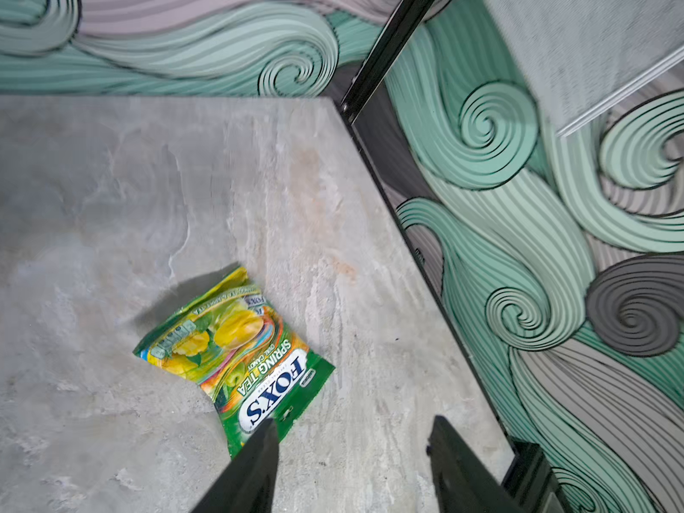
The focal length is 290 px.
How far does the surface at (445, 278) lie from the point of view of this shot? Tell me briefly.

The camera is separated from the surface at (445, 278) by 58.0 cm.

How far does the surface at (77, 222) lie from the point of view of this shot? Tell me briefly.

The camera is separated from the surface at (77, 222) by 31.0 cm.

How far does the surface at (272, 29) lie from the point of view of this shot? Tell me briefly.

The camera is separated from the surface at (272, 29) by 42.4 cm.

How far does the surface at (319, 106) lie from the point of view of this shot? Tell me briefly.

The camera is separated from the surface at (319, 106) by 55.3 cm.

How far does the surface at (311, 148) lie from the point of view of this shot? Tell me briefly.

The camera is separated from the surface at (311, 148) by 50.6 cm.

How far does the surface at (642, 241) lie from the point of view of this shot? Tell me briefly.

The camera is separated from the surface at (642, 241) by 34.5 cm.

